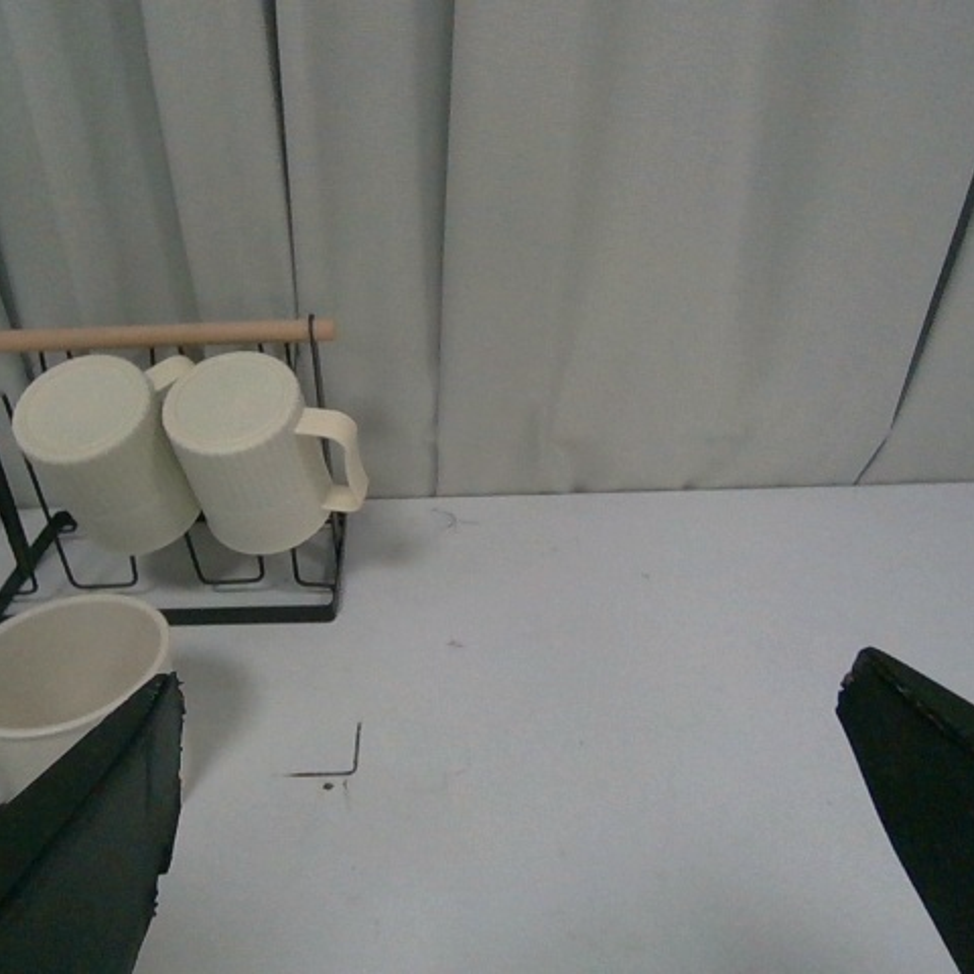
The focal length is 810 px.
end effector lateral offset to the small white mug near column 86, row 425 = left: 18.3 centimetres
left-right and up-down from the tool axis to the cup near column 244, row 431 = left: 9.9 centimetres / down: 11.3 centimetres
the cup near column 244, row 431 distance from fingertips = 34.4 centimetres
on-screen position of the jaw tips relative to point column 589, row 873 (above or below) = above
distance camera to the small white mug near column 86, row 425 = 42.8 centimetres
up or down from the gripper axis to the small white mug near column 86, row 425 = down
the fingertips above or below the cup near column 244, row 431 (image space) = below
